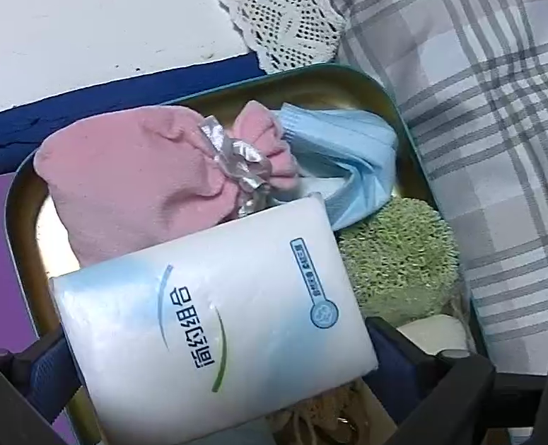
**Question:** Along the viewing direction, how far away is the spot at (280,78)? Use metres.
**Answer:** 0.254 metres

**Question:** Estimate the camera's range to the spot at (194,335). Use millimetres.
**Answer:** 118 millimetres

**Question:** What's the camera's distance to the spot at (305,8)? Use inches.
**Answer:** 11.8 inches

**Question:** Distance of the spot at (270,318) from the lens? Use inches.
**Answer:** 4.8 inches

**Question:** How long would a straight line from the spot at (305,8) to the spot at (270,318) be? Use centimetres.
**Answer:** 23.4 centimetres

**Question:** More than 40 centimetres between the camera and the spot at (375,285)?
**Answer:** Nope

